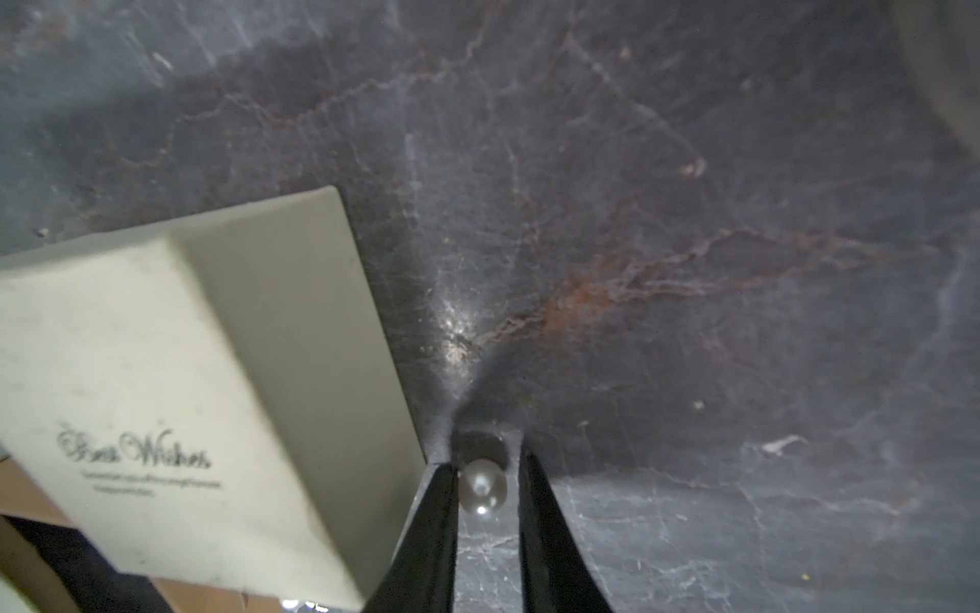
The gripper needs to line up with the beige box seen at (205, 420); what side-to-side move does that take? In centimetres, please.
Approximately 4.7 cm to the left.
Please tell me how far I should go up or down in the tool frame to center on the beige box seen at (205, 420). In centimetres, please.
Roughly 4.5 cm up.
If I'm looking through this camera, how far away is the beige box seen at (205, 420)? In centimetres, please.
5.8 cm from the camera.
